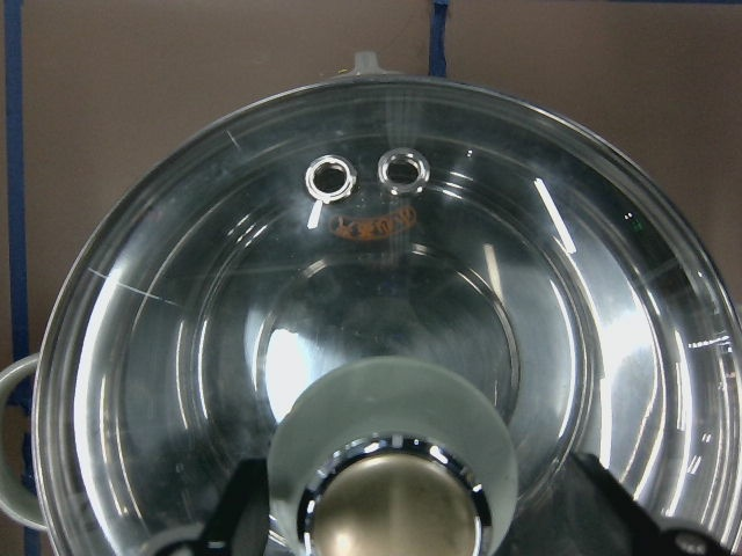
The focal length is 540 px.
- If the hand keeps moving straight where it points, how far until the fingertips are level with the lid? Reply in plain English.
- Roughly 10.1 cm.
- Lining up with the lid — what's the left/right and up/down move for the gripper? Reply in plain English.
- 2.0 cm left and 6.8 cm up to line up with the lid.
